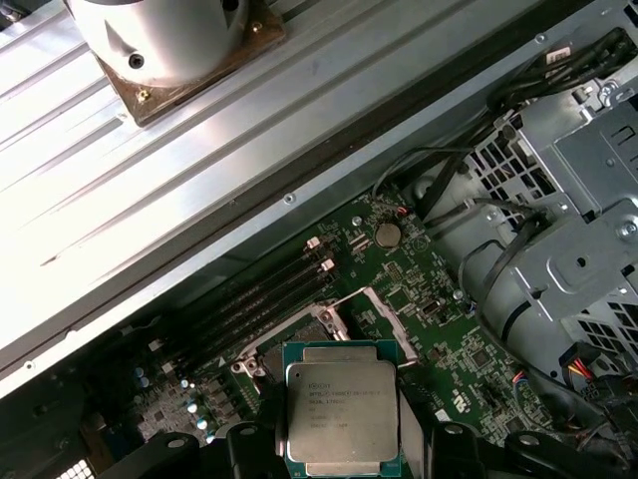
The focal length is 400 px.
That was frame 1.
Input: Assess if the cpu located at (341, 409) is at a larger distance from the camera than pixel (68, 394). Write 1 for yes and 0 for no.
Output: 0
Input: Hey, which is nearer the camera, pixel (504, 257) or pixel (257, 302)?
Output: pixel (504, 257)
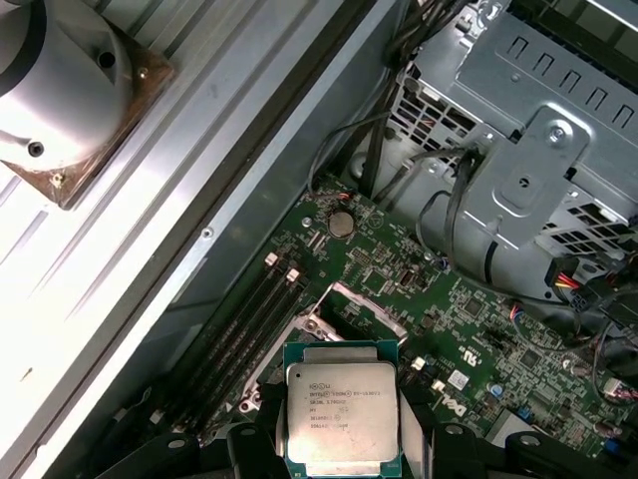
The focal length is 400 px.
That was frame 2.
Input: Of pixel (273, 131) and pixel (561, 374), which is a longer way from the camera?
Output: pixel (561, 374)
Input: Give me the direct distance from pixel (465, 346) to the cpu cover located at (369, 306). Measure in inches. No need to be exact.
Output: 3
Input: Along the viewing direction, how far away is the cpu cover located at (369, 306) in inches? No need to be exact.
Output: 12
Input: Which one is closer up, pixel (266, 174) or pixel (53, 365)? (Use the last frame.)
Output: pixel (266, 174)
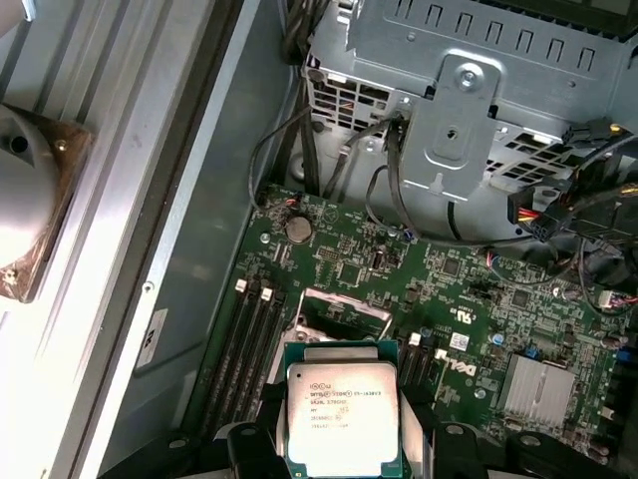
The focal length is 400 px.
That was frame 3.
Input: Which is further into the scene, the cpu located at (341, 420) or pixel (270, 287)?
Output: pixel (270, 287)
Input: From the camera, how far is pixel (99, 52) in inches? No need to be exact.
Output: 14
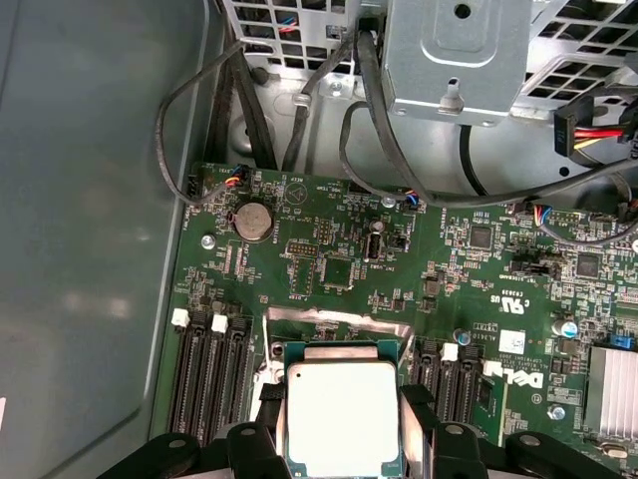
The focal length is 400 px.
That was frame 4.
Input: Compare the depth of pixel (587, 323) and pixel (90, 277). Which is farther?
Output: pixel (587, 323)
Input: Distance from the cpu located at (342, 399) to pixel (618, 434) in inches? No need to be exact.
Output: 6
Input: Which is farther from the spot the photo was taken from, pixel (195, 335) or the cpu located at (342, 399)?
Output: pixel (195, 335)
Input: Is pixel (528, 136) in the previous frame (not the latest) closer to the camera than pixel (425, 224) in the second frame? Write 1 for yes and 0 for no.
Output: 1
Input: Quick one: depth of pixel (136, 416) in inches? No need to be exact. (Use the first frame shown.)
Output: 12
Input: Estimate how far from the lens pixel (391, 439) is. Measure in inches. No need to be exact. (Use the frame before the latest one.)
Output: 6
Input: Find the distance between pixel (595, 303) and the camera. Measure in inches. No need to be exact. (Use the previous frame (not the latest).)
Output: 12
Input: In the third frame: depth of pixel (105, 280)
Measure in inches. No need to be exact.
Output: 13
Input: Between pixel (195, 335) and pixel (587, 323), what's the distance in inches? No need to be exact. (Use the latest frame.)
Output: 8
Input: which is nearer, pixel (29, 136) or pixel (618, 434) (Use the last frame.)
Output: pixel (29, 136)
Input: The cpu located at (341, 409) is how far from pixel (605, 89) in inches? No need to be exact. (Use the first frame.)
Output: 9
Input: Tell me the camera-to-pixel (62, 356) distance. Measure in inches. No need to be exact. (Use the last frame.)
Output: 5
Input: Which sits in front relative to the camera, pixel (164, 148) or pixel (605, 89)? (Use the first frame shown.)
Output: pixel (605, 89)
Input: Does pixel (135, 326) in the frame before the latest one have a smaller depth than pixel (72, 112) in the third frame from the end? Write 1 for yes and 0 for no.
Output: 1
